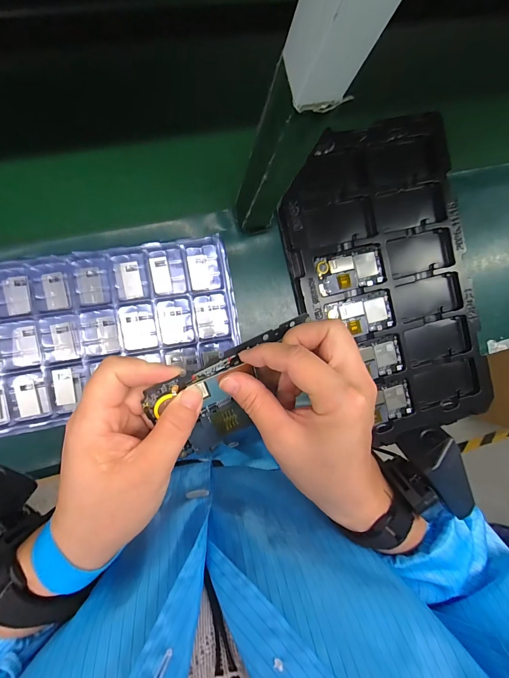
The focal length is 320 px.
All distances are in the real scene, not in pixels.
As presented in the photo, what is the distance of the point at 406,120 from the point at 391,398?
0.506 metres

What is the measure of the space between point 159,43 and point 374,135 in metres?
0.401

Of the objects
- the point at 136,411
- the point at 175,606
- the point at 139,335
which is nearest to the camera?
the point at 175,606

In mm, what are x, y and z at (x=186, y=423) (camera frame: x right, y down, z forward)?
(-41, 51, 194)

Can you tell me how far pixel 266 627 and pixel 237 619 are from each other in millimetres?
16

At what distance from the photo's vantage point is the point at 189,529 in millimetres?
225

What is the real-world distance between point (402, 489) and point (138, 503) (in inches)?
6.44

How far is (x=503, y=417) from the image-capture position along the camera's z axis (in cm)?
130.6

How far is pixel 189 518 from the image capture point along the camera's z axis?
235 millimetres

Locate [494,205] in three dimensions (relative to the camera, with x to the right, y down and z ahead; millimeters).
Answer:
(478, -267, 642)

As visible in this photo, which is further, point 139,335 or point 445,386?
point 445,386

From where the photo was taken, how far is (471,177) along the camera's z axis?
0.628m

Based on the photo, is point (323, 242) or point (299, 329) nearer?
point (299, 329)

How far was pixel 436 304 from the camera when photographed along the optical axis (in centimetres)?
62.9

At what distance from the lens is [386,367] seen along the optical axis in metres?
0.600

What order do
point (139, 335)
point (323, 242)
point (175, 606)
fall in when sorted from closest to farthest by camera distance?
point (175, 606), point (139, 335), point (323, 242)

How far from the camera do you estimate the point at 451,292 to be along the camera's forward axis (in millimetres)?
630

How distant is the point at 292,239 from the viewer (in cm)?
54.7

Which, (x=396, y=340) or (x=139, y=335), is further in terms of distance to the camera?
(x=396, y=340)

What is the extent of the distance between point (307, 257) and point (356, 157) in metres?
0.199

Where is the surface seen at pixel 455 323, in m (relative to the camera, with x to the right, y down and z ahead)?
(0.394, -0.031, 0.631)

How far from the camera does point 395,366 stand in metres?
0.603

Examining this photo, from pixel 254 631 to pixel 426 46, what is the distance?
3.242 ft
